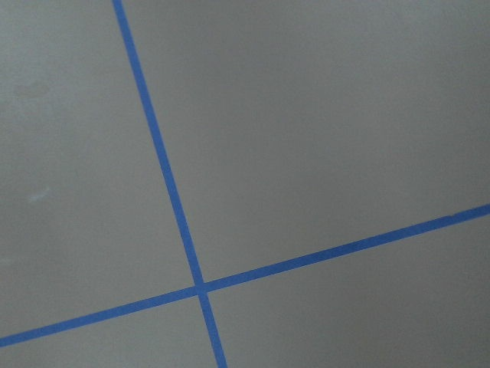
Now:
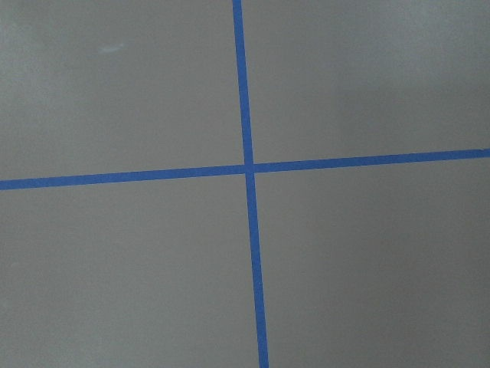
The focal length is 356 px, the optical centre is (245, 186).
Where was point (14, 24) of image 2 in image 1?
out of view
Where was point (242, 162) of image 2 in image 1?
[192, 284]
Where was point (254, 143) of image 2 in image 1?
[201, 261]
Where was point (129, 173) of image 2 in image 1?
[81, 318]
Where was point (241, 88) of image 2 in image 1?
[175, 205]
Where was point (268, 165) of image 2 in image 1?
[221, 281]
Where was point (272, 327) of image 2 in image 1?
out of view
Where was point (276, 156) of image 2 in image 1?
[227, 269]
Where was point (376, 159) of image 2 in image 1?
[338, 250]
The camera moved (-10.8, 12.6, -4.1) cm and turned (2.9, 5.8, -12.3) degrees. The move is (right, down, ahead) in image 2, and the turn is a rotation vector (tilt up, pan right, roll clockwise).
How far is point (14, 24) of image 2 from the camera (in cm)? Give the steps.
In image 1: out of view, so can't triangulate
Estimated depth ≈ 38.8 cm
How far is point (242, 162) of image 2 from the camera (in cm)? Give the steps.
In image 1: (192, 284)
Lens distortion: small
With the camera's turn undone = (192, 284) rotated by (-2.9, -5.8, 12.3) degrees = (131, 288)
Shift in y = 288 - 162 = 126 px
Pixels from centre = 288 - 186 = 102 px
Depth = (focal length * move down - pixels from centre * move ahead) / shift = (356 * 12.6 - 102 * (-4.1)) / 126 = (4485.6 - (-418.2)) / 126 = 4903.8 / 126 = 38.9 cm
